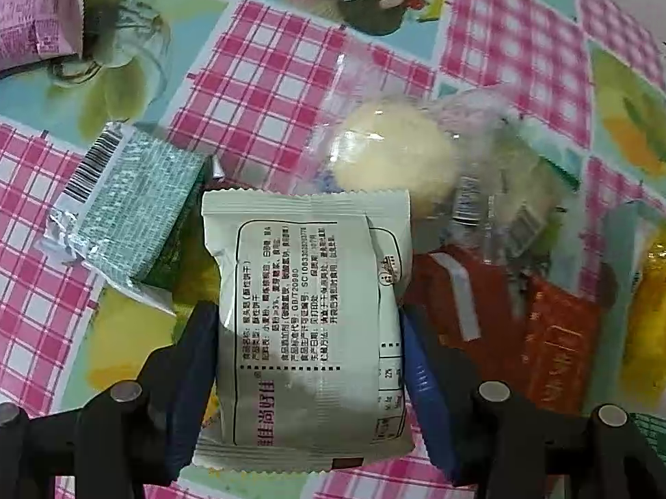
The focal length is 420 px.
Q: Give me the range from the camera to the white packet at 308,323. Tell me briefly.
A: That's 103 mm.
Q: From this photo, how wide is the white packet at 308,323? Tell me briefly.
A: About 47 mm, judging by the image.
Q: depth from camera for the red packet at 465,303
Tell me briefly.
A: It's 170 mm away.
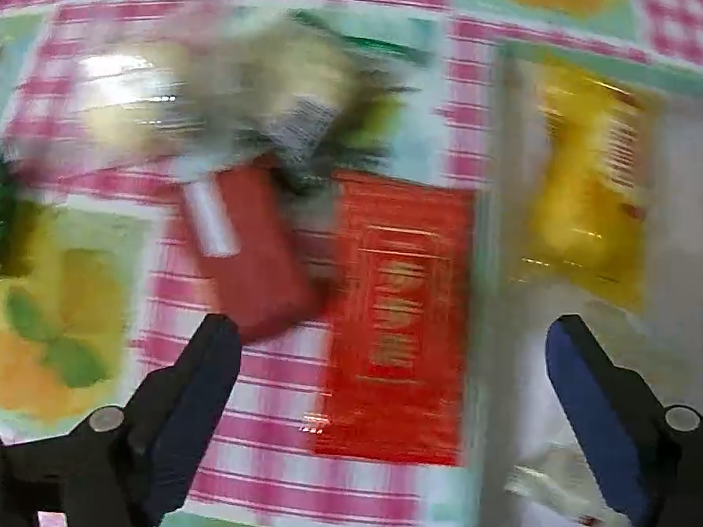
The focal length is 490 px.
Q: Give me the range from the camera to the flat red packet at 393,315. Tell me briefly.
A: That's 183 mm.
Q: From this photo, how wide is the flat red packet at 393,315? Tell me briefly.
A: About 54 mm, judging by the image.
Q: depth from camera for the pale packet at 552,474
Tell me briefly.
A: It's 158 mm away.
